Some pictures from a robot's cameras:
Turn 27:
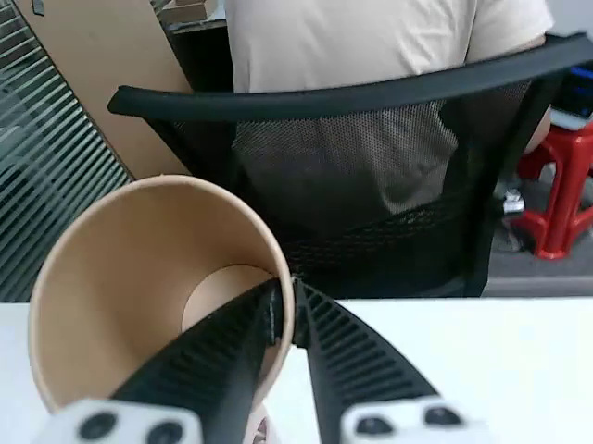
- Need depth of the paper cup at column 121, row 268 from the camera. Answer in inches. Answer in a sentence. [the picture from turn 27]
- The paper cup at column 121, row 268 is at a depth of 6.5 inches.
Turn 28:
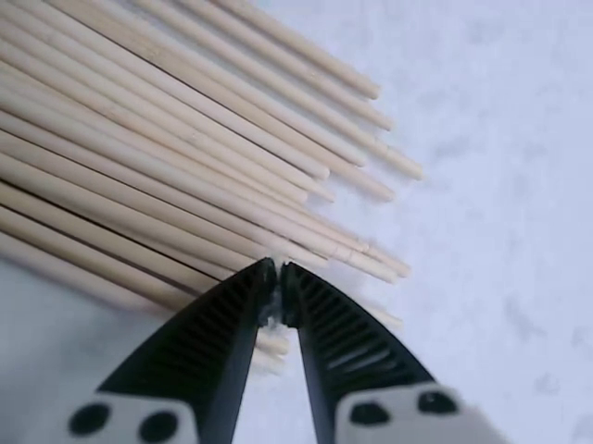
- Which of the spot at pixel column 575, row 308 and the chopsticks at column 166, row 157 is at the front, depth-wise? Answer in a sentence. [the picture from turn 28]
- Of the spot at pixel column 575, row 308 and the chopsticks at column 166, row 157, the one in front from the camera's view is the chopsticks at column 166, row 157.
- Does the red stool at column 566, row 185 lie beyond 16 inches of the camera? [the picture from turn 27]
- Yes.
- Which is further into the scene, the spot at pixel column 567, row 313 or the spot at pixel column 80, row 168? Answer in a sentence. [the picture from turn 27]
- Of the spot at pixel column 567, row 313 and the spot at pixel column 80, row 168, the one sitting further away is the spot at pixel column 80, row 168.
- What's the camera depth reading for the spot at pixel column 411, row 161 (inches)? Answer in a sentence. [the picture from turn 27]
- The camera is separated from the spot at pixel column 411, row 161 by 20.9 inches.
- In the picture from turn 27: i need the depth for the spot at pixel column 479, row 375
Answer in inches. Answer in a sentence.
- The spot at pixel column 479, row 375 sits 13.3 inches from the camera.
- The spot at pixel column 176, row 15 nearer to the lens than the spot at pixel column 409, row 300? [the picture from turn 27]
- No.
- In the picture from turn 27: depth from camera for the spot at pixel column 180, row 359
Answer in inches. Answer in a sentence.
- The distance between the lens and the spot at pixel column 180, row 359 is 3.8 inches.
